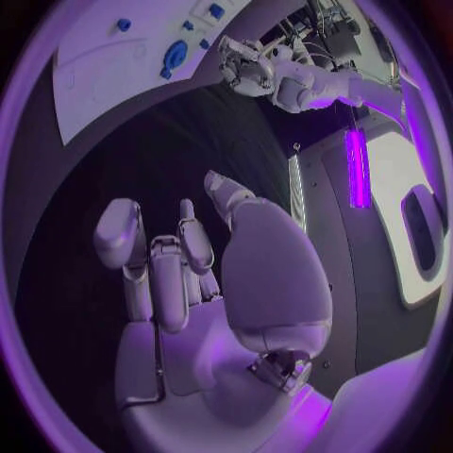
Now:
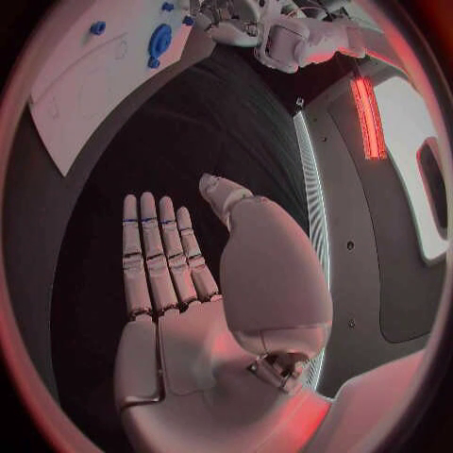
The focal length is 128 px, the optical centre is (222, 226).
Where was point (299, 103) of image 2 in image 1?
[296, 147]
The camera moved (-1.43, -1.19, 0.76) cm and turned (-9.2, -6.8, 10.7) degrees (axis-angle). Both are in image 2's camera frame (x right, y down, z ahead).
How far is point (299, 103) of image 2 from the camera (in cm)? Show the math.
Same point in image 1: (296, 147)
Lens distortion: too large to triangulate
Estimated depth ≈ 185.4 cm
